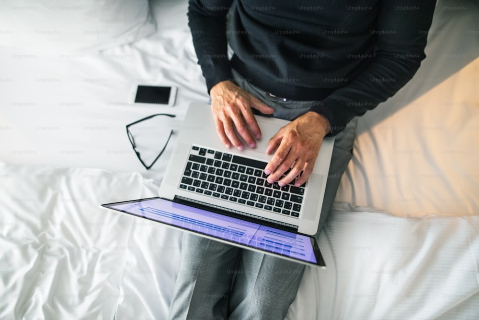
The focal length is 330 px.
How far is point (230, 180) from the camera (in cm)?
70.2
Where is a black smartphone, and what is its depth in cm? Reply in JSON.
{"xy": [155, 95], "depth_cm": 97.6}
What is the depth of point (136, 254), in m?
0.781
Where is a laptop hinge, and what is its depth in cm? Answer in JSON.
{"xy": [236, 213], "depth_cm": 68.3}
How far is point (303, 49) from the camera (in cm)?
73.6
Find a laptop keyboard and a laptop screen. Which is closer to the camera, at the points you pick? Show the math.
Laptop keyboard: at (239, 182), depth ≈ 69.9 cm
Laptop screen: at (224, 228), depth ≈ 59.2 cm
Compare the depths: 59.2 < 69.9
Closer: laptop screen
